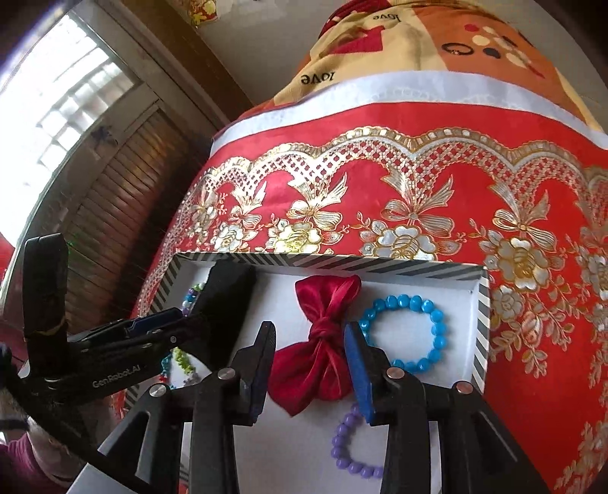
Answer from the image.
the camera and the point at [303, 221] less than 15 cm apart? (yes/no)

no

Which is nearer to us in this shot, the point at [339, 309] or the point at [400, 169]?

point at [339, 309]

What's the range from the camera to the point at [202, 86] in centimeters? No need to be exact. Just the number.

46

Report the depth value at the point at [268, 197]. Give it in centimeters. No need to be exact. Just the number.

28

So how far away from us is the point at [275, 267] in this picture in centimeters? No need to be exact. Just the number.

21

Report the depth value at the point at [334, 121]. Give it in centimeters. No need to be exact. Just the number.

24

Say how far the point at [400, 169] is from the point at [303, 221]. Give it in centimeters. No need to be exact. Just the number.

11

Between the point at [339, 309] and the point at [275, 267], how far is it in centimeters? No need to be exact. Just the number.

8

